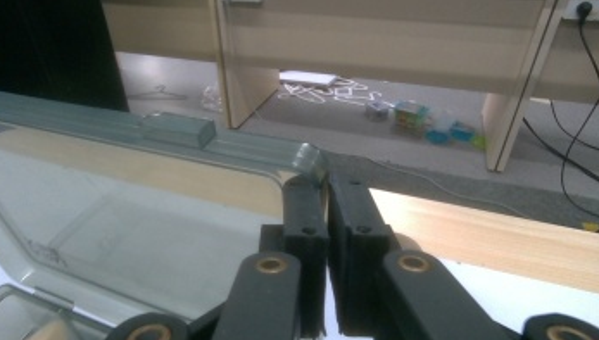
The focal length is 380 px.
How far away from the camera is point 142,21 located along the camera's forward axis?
1.691 m

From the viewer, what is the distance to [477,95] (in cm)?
218.2

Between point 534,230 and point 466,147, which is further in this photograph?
point 466,147

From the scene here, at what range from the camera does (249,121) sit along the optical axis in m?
1.941

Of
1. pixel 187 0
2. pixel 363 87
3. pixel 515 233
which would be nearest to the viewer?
pixel 515 233

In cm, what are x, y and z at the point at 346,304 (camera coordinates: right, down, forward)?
(1.0, 2.8, 7.8)

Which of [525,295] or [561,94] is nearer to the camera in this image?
[525,295]

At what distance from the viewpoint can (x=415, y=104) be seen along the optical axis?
200.5cm

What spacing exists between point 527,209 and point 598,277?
1.199 metres

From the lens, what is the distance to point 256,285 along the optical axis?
0.063 m

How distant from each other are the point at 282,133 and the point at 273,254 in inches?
70.08

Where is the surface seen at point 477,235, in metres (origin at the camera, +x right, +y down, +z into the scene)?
(0.160, 0.060, 0.341)

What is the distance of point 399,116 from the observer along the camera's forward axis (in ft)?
6.285

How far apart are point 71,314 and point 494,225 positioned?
0.347 metres

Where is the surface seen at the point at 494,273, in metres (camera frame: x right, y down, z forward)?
(0.144, 0.077, 0.279)

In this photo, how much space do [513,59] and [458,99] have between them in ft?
2.663

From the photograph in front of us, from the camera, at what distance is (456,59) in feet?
4.690

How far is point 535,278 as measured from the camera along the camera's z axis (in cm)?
29.9

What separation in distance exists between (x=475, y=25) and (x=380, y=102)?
30.98 inches

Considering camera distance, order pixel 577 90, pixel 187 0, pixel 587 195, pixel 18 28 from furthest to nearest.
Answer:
pixel 187 0, pixel 587 195, pixel 577 90, pixel 18 28

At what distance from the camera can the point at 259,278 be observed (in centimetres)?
6.5

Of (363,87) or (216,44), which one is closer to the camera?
(216,44)

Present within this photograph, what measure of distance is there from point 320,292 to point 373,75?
1.580 m
